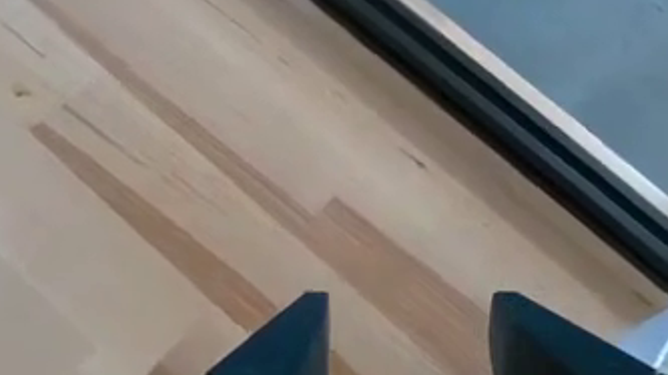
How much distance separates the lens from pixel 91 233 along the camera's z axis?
0.28 meters

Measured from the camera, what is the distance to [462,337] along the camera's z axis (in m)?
0.28

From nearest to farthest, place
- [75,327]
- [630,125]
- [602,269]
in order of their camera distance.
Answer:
[75,327]
[602,269]
[630,125]

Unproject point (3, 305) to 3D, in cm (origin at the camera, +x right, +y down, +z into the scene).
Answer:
(-13.2, 4.8, 26.2)

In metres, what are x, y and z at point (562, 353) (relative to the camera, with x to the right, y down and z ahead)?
(0.028, 0.020, 0.077)

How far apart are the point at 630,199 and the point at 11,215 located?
274 mm

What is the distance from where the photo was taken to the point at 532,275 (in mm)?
293

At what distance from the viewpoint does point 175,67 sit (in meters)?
0.31

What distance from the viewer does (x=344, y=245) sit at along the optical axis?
0.29 metres

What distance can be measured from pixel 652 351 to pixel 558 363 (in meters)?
0.17

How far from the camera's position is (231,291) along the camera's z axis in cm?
27.5

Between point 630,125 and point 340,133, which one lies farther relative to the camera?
point 630,125

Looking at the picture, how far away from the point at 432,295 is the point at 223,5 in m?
0.17

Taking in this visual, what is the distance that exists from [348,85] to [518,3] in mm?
1281

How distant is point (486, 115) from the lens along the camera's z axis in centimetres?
30.5

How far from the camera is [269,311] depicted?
0.27 metres

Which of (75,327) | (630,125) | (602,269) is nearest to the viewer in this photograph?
(75,327)

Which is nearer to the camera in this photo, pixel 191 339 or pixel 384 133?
pixel 191 339

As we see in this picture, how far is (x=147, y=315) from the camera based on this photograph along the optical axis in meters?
0.27

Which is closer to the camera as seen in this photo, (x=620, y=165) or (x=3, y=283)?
(x=3, y=283)

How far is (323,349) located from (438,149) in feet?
0.75

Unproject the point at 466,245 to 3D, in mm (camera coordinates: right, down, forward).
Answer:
(61, 27, 294)
